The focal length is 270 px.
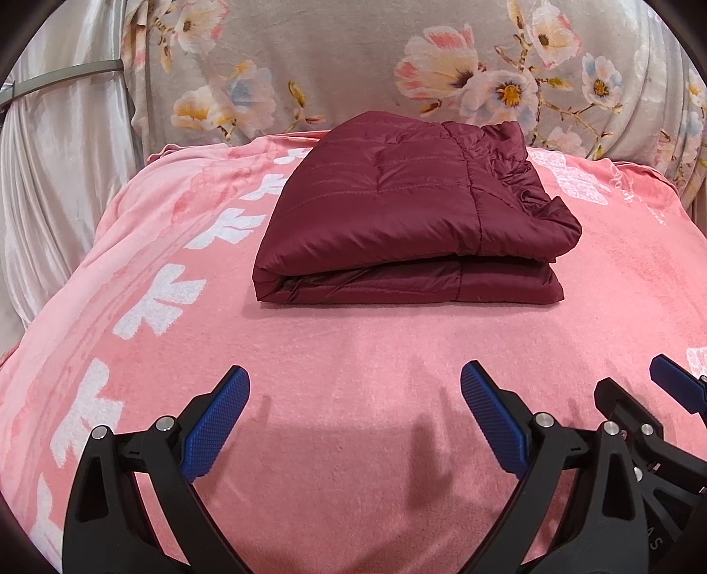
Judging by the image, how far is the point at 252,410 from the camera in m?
0.136

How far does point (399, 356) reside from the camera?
158mm

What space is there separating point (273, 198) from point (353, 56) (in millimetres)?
337

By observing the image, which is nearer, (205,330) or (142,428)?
(142,428)

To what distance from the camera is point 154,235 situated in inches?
14.56

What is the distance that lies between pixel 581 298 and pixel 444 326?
0.439ft

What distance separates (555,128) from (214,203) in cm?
78.8

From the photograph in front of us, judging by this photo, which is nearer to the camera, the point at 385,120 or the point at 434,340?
the point at 434,340

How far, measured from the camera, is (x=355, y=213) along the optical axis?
6.62 inches

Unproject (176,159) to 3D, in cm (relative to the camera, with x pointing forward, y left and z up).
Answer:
(47.5, 40.3, 29.0)

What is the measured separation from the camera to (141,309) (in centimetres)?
21.1

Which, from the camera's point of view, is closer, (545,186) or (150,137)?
(545,186)

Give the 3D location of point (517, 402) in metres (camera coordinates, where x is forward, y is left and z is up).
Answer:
(0.075, -0.056, -0.039)

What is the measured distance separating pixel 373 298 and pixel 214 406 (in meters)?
0.130

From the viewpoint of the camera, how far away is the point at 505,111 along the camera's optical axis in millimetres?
448

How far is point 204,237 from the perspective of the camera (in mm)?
319

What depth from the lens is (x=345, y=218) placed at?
16.7cm

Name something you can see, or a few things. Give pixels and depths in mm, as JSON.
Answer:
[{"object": "grey floral-printed cushion", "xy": [354, 62], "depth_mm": 404}, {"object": "puffy padded jacket", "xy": [411, 217], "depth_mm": 156}]
